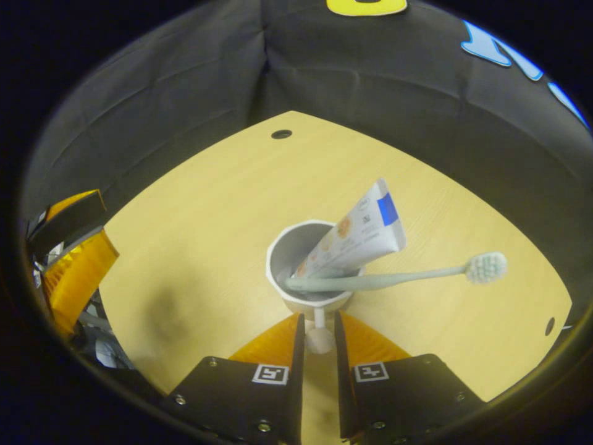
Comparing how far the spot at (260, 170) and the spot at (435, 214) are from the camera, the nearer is the spot at (435, 214).
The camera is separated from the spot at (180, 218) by 36.8 centimeters.
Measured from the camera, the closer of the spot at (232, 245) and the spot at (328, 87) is the spot at (232, 245).
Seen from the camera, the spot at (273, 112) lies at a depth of 61.8 centimeters.
